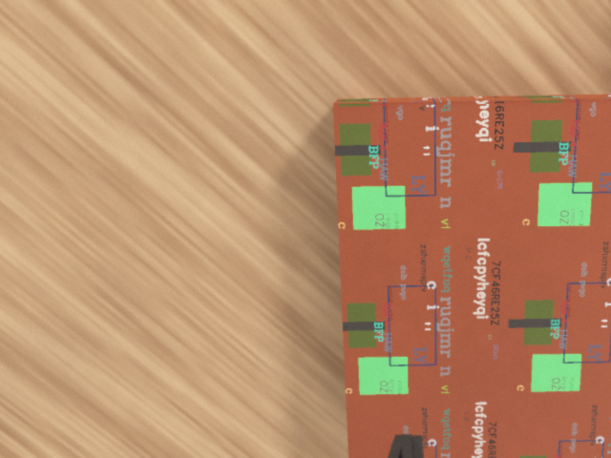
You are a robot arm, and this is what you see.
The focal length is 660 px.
For alignment with the spot at pixel (221, 384), what lateral step should the arm take? Left by 9.0 cm.
For alignment with the book, what lateral step should the arm take? Right by 3.8 cm.
For alignment with the spot at pixel (67, 28), what lateral step should the arm take? Left by 13.2 cm.
wrist cam: the spot at pixel (67, 28) above or below the jaws' center line, how far Up by 7.3 cm.
How far does the hand have to reach forward to get level with the book? About 11.8 cm.
